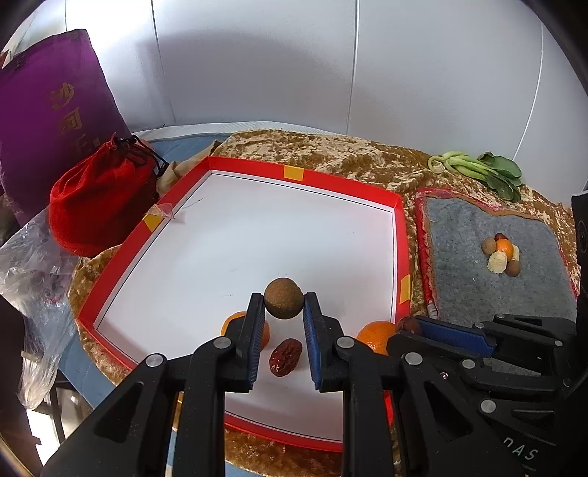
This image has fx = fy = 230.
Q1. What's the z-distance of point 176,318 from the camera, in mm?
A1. Approximately 170 millimetres

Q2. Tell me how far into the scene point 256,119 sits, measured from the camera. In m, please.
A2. Approximately 0.407 metres

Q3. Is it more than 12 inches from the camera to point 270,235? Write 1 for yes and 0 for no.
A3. 0

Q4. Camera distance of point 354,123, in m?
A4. Approximately 0.365 metres

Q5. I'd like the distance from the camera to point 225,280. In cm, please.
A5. Approximately 19.6 centimetres

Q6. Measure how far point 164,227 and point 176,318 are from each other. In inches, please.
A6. Approximately 4.5 inches

